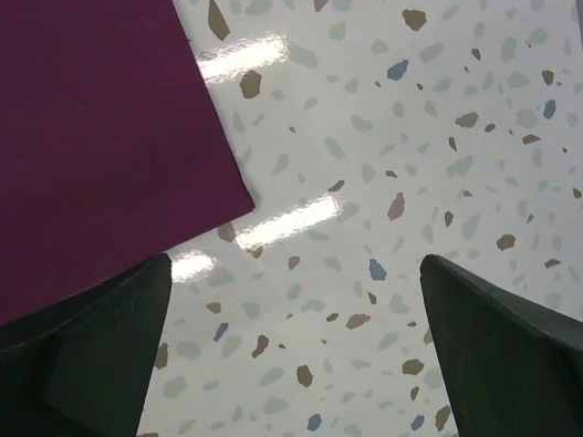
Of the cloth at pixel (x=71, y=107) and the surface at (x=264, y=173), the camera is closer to the cloth at pixel (x=71, y=107).
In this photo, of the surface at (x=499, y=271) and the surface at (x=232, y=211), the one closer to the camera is the surface at (x=232, y=211).
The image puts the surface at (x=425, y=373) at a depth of 38.2cm.
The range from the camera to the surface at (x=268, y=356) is 33.8cm.
